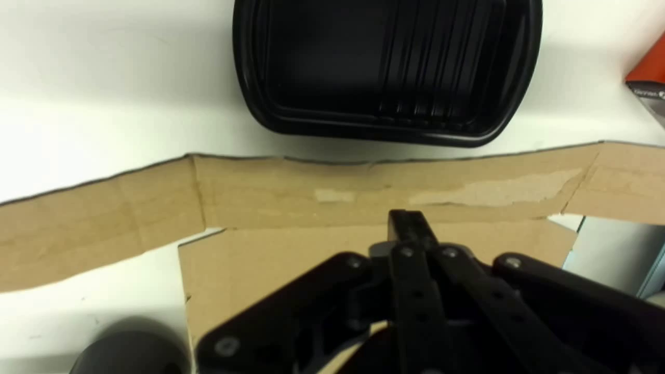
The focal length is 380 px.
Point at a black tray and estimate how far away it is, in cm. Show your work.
Pixel: (363, 68)
Edges: (237, 73), (532, 73)
Span in pixels = 532 − 237 = 295 px
Actual span ≈ 24.8 cm
Distance = focal length × actual span ÷ span in pixels = 380 × 24.8 ÷ 295 = 31.9 cm
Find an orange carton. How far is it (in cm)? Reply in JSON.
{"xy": [651, 68], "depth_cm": 36.2}
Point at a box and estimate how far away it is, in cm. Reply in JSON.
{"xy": [306, 239], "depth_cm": 23.3}
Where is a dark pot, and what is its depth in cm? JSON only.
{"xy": [130, 356], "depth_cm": 34.3}
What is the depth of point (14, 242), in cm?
15.8
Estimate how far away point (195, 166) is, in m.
0.176
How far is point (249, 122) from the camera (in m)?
0.334
